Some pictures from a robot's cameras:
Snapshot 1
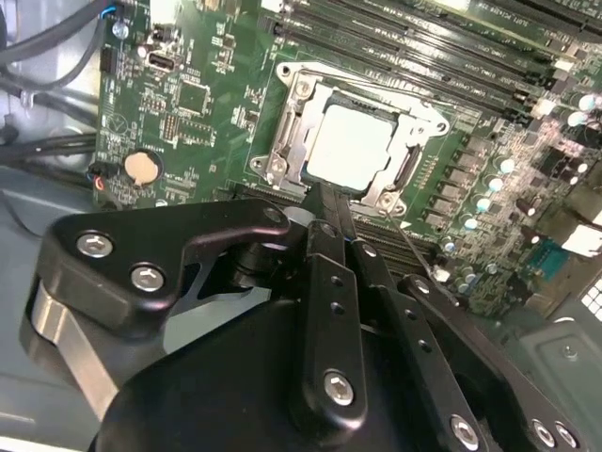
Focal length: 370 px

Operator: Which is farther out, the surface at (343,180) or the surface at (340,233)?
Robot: the surface at (343,180)
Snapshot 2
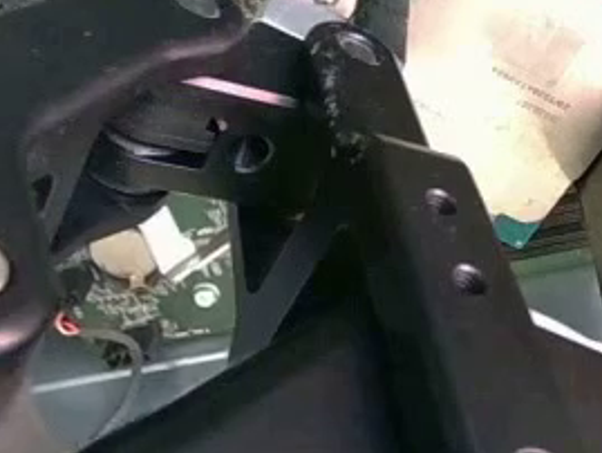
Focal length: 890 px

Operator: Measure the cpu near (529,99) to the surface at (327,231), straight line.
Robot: 0.062 m
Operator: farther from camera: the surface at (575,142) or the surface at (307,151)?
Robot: the surface at (575,142)
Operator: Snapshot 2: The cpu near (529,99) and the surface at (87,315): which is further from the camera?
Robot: the surface at (87,315)
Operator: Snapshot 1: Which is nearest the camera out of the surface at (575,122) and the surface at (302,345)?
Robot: the surface at (302,345)
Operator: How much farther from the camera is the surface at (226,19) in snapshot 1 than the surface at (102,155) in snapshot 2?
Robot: 0.088 m
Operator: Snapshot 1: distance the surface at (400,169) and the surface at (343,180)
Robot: 0.035 m
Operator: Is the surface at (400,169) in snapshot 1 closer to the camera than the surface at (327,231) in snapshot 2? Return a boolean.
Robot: false
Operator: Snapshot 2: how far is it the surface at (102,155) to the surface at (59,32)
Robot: 0.017 m
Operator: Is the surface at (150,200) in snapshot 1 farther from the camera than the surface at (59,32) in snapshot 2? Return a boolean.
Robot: true
